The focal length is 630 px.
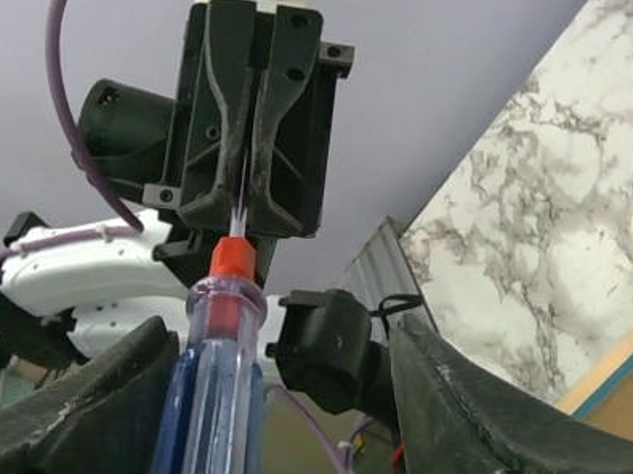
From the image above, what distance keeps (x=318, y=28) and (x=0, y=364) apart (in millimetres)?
2750

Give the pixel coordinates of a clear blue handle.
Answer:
(209,449)

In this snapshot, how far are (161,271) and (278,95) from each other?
23.5cm

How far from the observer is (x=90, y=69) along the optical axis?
2.278 feet

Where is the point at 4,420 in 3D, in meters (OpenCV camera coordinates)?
(-0.042, 0.025, 0.083)

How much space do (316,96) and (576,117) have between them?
36.7 centimetres

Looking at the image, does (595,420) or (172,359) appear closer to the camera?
(172,359)

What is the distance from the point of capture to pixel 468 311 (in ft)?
1.894

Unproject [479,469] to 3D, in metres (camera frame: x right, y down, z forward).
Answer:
(0.018, 0.026, 0.070)

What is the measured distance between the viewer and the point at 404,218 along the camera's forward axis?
82.1 cm

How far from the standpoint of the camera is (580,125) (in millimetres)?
564

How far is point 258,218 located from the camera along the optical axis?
23.2 centimetres

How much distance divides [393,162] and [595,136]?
0.926 ft

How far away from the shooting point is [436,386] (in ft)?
0.314

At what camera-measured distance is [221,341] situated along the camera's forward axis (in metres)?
0.135

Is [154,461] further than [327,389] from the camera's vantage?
No

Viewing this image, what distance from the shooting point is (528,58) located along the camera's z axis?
0.728 metres

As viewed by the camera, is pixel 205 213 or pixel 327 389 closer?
pixel 205 213
